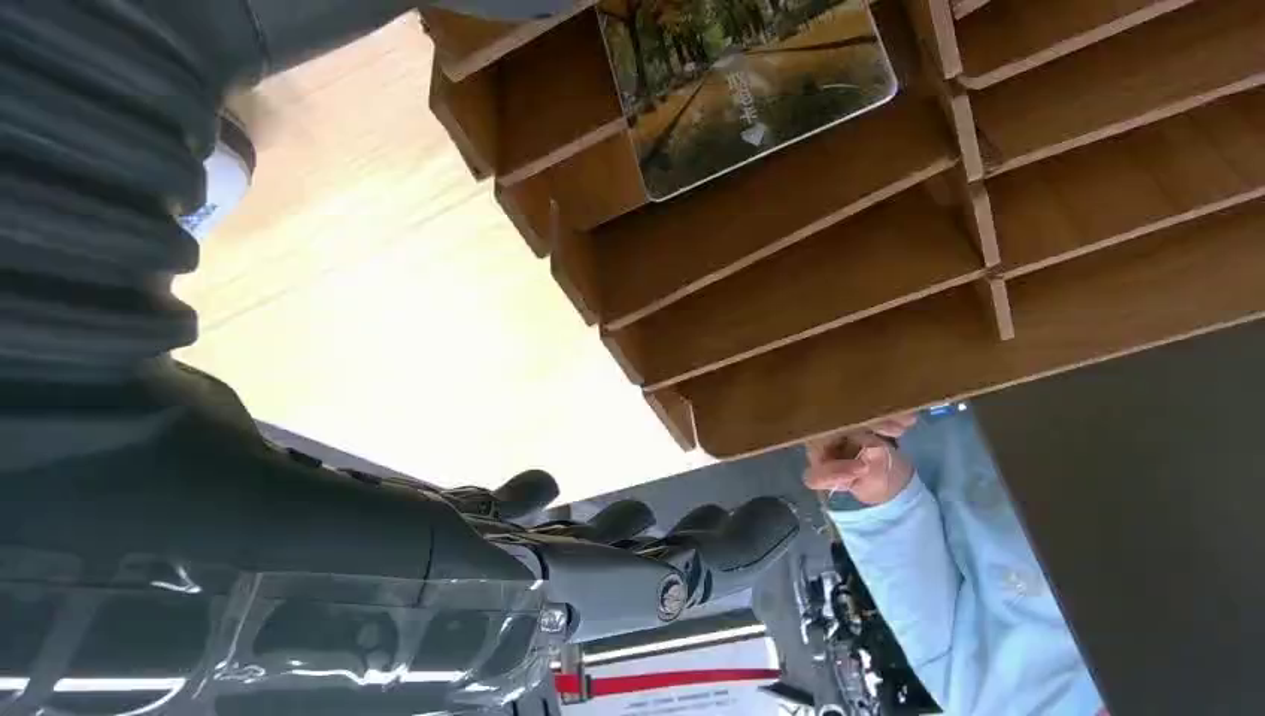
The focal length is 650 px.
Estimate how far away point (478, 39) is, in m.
0.141
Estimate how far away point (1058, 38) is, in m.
0.130
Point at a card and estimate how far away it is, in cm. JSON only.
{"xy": [745, 73], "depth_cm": 13.8}
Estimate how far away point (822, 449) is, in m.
0.511
